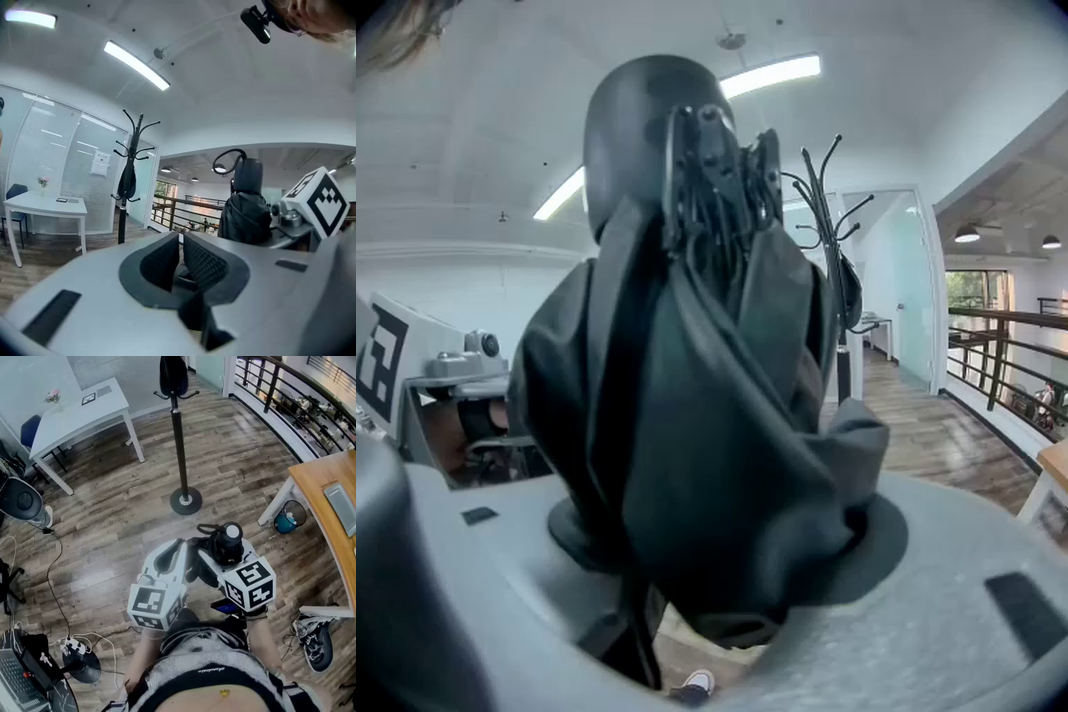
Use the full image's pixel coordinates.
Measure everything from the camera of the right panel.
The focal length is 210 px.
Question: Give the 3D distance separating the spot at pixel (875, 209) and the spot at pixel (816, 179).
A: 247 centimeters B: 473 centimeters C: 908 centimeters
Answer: A

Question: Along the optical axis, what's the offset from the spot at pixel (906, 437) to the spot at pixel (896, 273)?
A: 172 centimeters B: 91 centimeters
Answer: B

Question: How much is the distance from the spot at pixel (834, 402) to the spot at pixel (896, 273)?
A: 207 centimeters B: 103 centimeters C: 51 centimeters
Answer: A

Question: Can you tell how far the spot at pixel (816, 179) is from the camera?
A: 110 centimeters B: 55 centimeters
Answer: B

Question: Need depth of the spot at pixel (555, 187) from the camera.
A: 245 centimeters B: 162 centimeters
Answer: B

